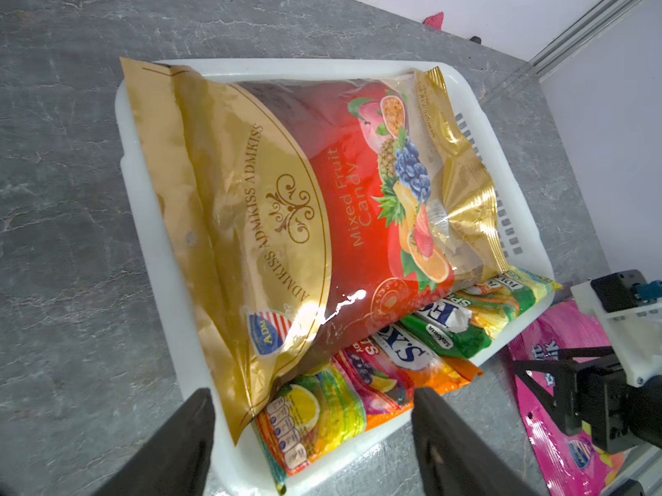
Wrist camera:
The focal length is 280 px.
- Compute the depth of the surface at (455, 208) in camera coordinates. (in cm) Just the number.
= 27.6
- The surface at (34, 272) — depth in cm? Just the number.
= 19.9
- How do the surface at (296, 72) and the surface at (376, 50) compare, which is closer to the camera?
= surface at (296, 72)
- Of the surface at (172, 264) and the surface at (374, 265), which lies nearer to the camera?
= surface at (172, 264)
